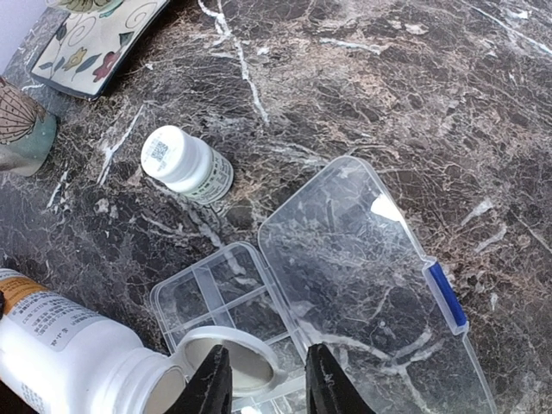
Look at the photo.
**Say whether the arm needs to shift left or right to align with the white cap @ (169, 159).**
That's left.

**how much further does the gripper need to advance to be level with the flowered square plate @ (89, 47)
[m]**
Around 0.233 meters forward.

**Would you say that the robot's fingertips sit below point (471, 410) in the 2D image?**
No.

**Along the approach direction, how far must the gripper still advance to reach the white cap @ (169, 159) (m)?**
It's 0.059 meters.

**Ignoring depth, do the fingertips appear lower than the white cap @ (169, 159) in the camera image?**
Yes.

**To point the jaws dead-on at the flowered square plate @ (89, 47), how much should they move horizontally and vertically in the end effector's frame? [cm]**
It's 19.4 centimeters left and 13.7 centimeters up.

